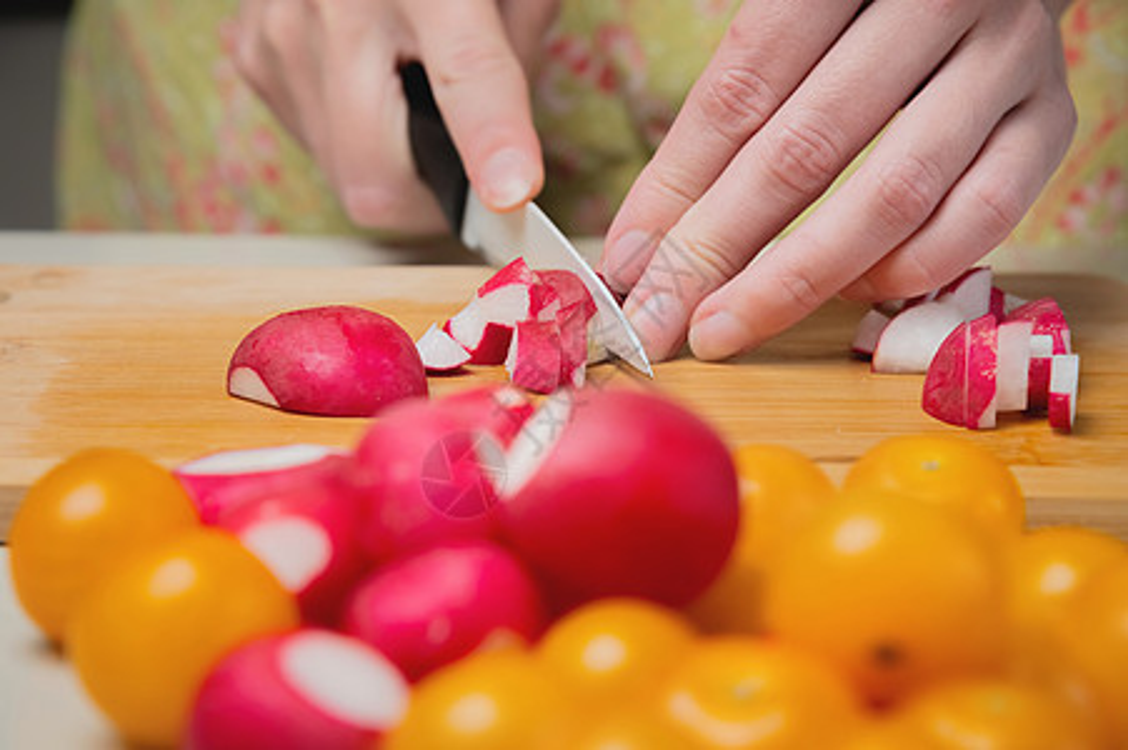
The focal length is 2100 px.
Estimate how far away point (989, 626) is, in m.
0.248
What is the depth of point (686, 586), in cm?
26.0
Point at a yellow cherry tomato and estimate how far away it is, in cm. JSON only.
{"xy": [891, 593], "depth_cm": 24.7}
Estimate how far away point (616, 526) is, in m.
0.257
